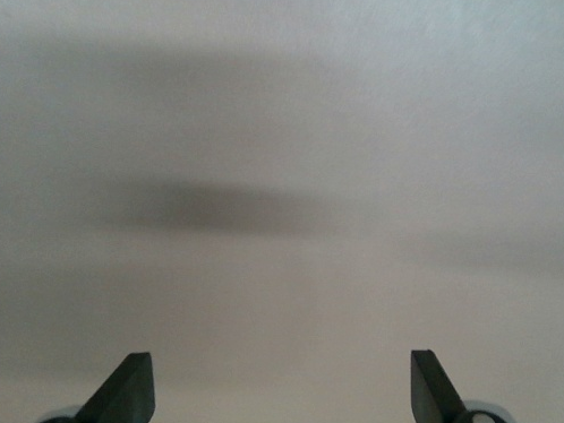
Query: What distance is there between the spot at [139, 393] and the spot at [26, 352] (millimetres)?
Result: 282 millimeters.
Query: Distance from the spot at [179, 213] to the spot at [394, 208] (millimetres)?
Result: 148 millimeters.
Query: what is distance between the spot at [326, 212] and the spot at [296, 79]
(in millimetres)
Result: 91 millimeters.
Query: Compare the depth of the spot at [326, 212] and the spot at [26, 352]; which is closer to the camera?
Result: The spot at [326, 212].
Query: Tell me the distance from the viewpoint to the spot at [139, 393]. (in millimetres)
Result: 143 millimeters.
